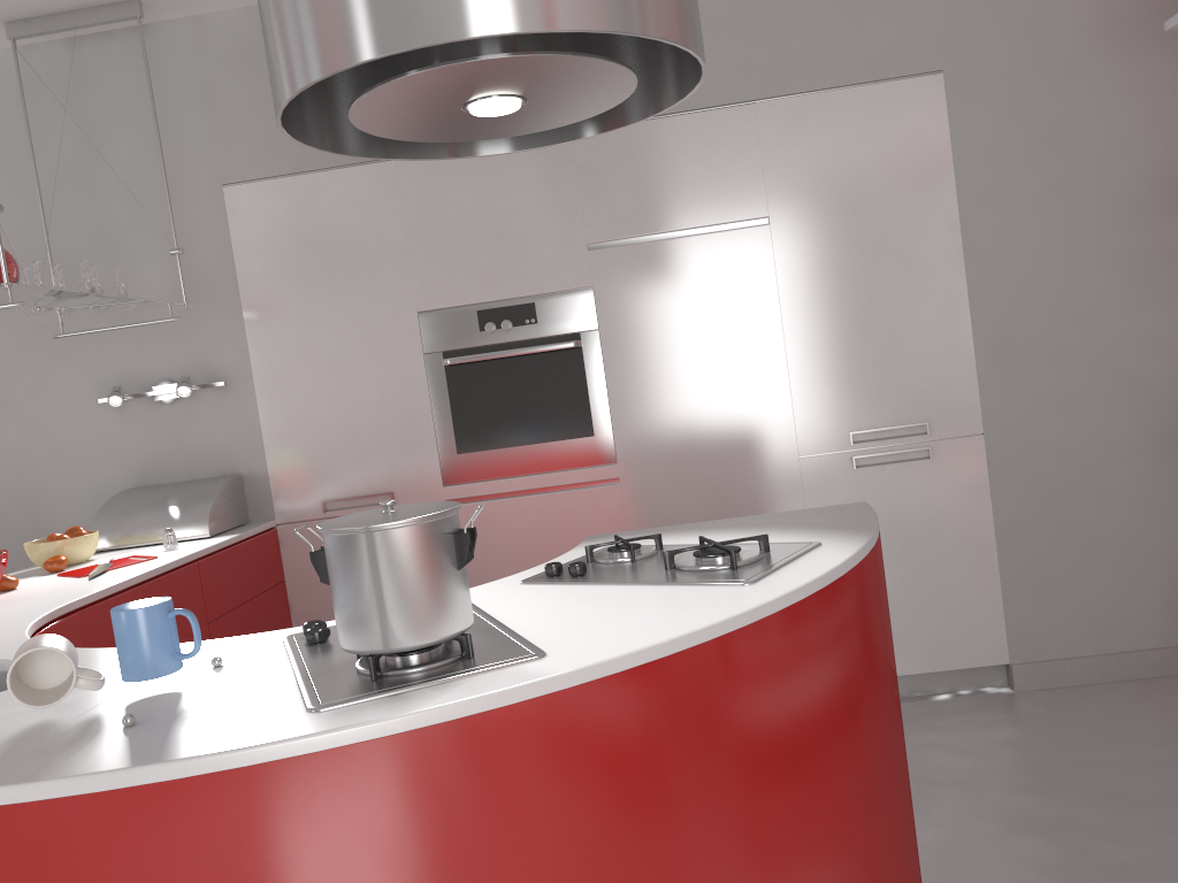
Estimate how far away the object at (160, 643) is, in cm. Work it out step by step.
Edges: (115, 644), (200, 629)
Physical span ~ 12.0 cm
Apparent span = sqrt((200 - 115)**2 + (644 - 629)**2) = 86 px
Focal length ~ 1020 px
Distance = focal length * physical span / apparent span = 1020 * 12.0 / 86 = 142.3 cm
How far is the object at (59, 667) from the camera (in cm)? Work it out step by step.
Edges: (6, 677), (104, 678)
Physical span ~ 13.0 cm
Apparent span = sqrt((104 - 6)**2 + (678 - 677)**2) = 98 px
Distance = focal length * physical span / apparent span = 1020 * 13.0 / 98 = 135.3 cm
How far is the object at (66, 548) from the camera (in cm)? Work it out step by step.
Edges: (24, 550), (99, 540)
Physical span ~ 22.4 cm
Apparent span = sqrt((99 - 24)**2 + (550 - 540)**2) = 76 px
Distance = focal length * physical span / apparent span = 1020 * 22.4 / 76 = 300.6 cm
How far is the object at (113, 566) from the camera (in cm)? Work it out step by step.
Edges: (63, 577), (149, 555)
Physical span ~ 24.8 cm
Apparent span = sqrt((149 - 63)**2 + (577 - 555)**2) = 89 px
Distance = focal length * physical span / apparent span = 1020 * 24.8 / 89 = 284.2 cm
